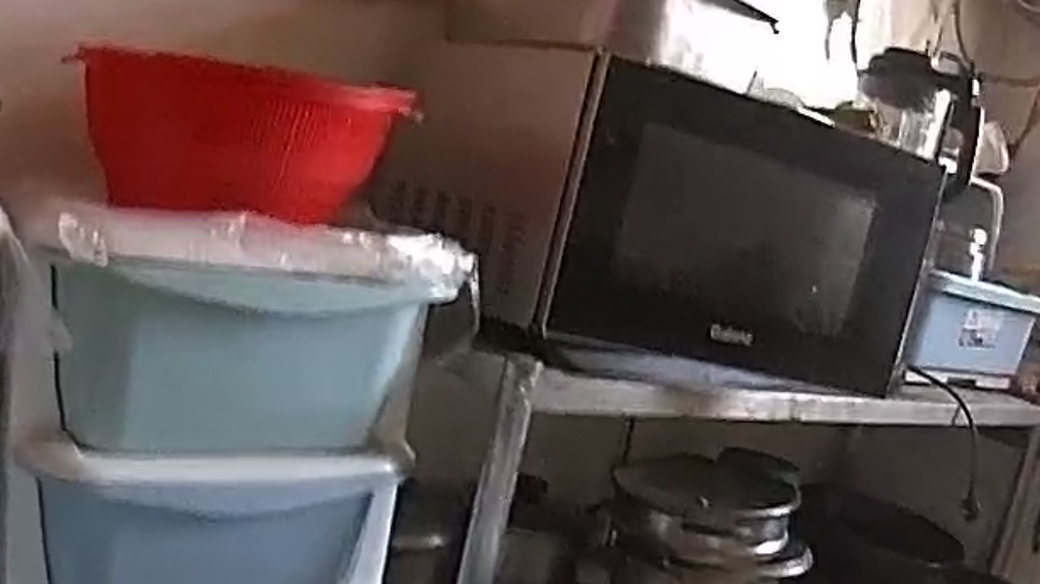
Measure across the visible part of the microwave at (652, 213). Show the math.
True span ≈ 25.0 cm
Endpoints: (616, 345), (690, 79)
Span in the image = √((690 − 616)² + (345 − 79)²) = 276 px
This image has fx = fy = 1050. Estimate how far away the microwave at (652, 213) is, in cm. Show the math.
Depth = focal length × true span / span in the image = 1050 × 25.0 / 276 = 95.1 cm
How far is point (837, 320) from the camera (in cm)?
100.4
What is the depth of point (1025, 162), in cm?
185.8
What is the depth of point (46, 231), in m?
0.64
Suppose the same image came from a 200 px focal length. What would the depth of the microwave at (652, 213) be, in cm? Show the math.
Depth = focal length × true span / span in the image = 200 × 25.0 / 276 = 18.1 cm
